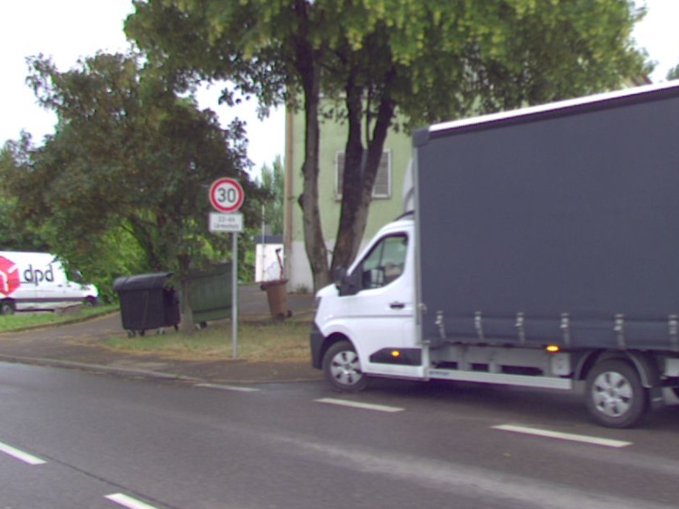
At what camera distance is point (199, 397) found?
11593 mm

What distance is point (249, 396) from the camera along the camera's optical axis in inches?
452

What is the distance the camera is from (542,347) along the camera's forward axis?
31.6ft

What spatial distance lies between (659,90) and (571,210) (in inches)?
56.4

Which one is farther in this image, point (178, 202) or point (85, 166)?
point (178, 202)

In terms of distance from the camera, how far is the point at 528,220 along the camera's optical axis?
900cm

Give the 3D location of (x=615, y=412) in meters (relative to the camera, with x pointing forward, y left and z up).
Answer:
(8.38, -2.75, -1.53)

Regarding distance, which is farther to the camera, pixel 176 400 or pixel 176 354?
pixel 176 354

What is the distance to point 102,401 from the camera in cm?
1158

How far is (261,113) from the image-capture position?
20633 mm

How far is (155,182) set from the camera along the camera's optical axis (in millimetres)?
18403

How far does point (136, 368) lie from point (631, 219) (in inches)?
388

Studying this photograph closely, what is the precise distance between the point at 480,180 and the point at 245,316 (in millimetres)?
13873

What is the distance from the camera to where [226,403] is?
10.9 meters

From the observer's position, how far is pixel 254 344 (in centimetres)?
1746

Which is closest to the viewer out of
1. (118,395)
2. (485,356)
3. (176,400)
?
(485,356)

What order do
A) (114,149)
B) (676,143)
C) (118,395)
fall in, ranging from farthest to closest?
(114,149) → (118,395) → (676,143)

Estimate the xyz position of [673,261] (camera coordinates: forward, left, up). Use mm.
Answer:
(7724, -3068, -53)

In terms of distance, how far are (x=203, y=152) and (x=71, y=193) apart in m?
4.15

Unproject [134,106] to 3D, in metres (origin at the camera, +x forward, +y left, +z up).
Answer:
(19.33, 4.33, 3.07)

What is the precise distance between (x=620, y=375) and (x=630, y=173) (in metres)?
1.94

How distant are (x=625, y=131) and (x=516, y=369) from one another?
3.23 m

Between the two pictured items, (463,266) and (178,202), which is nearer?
(463,266)
